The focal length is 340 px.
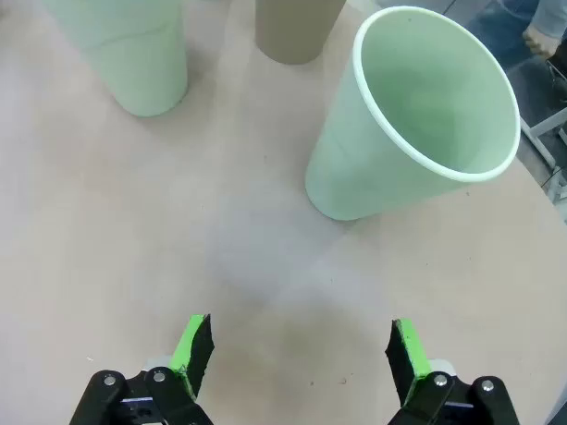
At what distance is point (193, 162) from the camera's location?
259 mm

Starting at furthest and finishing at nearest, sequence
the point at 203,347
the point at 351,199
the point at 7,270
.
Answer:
the point at 7,270 > the point at 351,199 > the point at 203,347

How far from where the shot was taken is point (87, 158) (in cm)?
24.7

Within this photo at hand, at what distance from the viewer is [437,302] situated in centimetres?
26.6

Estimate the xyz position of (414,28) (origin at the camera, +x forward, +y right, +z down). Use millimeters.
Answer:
(132, 63, -88)

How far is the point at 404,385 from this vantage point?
9.8 cm

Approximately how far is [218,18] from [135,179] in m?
0.180

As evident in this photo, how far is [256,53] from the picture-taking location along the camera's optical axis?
28.5 cm

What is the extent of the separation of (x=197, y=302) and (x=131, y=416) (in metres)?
0.161

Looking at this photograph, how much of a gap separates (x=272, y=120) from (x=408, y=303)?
195mm

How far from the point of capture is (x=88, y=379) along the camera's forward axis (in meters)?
0.215

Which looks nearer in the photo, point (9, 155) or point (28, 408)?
point (28, 408)

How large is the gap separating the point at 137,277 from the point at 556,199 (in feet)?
6.658

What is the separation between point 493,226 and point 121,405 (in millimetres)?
338

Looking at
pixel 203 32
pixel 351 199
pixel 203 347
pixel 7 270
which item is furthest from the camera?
pixel 203 32

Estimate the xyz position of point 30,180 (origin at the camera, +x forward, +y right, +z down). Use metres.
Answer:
(0.236, -0.228, -0.031)

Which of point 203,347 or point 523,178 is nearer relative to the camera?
point 203,347

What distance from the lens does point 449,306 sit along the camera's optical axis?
0.267 meters

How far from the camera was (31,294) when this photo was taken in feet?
0.720

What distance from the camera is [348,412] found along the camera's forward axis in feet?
0.786

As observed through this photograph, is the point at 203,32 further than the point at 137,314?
Yes

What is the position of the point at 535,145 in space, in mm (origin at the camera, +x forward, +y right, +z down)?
(1449, 1414, -386)

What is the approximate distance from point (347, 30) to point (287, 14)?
11.1cm
